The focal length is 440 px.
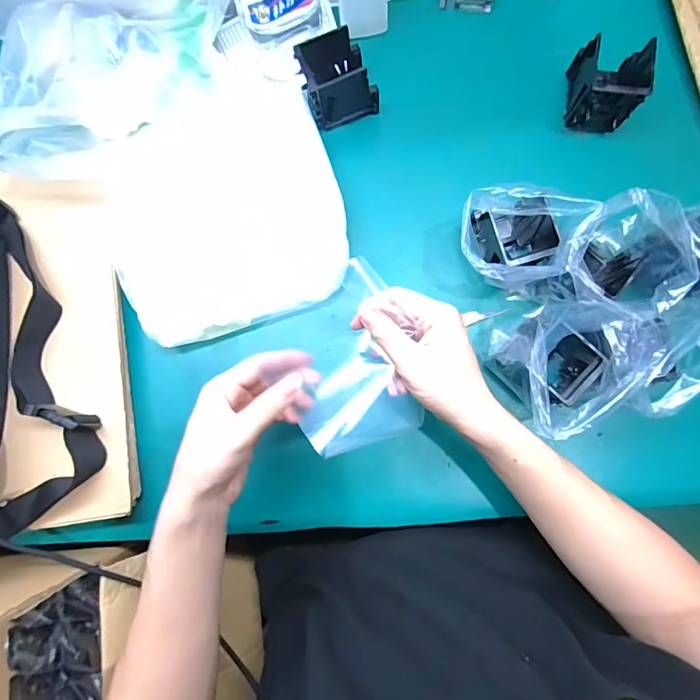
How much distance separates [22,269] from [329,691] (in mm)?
488

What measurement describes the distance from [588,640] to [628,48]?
572 mm

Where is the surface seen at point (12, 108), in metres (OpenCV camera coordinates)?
(-0.299, -0.214, 0.393)

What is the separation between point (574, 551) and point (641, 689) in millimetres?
104

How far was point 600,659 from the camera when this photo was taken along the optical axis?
0.948 feet

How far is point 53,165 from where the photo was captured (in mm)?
428

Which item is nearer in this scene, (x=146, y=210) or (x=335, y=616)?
(x=335, y=616)

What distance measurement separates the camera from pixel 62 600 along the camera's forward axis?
1.961ft

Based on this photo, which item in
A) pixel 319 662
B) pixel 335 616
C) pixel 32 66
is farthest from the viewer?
pixel 32 66

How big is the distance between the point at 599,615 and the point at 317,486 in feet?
0.86

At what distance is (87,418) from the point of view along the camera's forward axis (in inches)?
16.56

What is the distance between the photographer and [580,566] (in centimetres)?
35.3

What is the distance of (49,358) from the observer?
1.478 feet

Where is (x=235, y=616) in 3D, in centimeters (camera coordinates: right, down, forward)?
(-14.1, 32.7, 54.6)

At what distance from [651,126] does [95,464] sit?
0.66 meters

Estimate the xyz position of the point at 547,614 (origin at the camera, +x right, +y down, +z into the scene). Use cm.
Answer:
(15.0, 20.1, 33.7)

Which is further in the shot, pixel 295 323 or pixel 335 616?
pixel 295 323

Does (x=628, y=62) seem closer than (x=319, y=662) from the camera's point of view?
No

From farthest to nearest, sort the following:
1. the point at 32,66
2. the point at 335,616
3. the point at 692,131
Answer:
the point at 692,131 > the point at 32,66 > the point at 335,616

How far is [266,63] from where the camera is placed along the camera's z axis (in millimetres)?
505

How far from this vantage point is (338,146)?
0.51 m

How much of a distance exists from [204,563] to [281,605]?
0.17 metres

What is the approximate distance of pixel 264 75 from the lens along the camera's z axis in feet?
1.67
